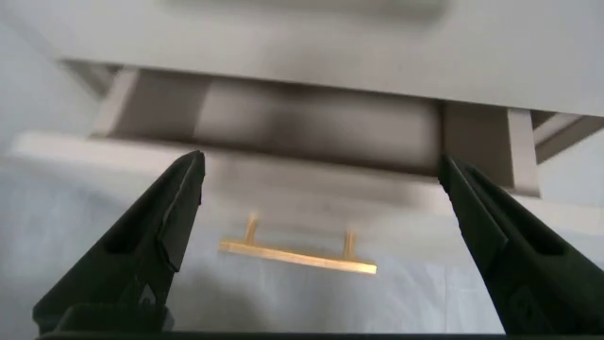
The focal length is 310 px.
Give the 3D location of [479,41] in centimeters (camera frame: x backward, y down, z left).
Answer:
(-15.5, -6.4, -9.0)

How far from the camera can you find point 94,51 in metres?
0.210

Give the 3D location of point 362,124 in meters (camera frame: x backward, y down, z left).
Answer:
(-0.390, -0.056, -0.078)

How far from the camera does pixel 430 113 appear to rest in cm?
38.7

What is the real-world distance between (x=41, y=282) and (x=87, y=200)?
0.196 metres

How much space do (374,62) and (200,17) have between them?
0.100m

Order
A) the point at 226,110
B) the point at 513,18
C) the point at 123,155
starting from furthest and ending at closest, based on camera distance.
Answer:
1. the point at 226,110
2. the point at 123,155
3. the point at 513,18

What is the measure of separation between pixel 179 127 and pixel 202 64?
0.169m

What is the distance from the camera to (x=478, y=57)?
0.541 ft

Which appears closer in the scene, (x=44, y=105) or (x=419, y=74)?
(x=419, y=74)

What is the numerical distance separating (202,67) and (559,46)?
201mm

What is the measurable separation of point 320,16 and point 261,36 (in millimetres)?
37

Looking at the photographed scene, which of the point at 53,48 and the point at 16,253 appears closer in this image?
the point at 53,48

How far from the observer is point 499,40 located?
0.501 feet

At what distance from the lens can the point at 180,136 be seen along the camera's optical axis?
1.183 ft

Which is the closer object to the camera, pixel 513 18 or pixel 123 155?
pixel 513 18

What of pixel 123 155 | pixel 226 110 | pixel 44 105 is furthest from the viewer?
pixel 226 110

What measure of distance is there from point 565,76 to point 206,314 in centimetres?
67.9

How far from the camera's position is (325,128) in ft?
1.289

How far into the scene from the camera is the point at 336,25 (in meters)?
0.159

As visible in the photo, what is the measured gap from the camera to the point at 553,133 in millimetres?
241

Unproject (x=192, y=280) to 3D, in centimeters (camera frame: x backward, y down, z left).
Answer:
(-66.2, 24.0, 23.2)

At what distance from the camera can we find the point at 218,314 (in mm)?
639
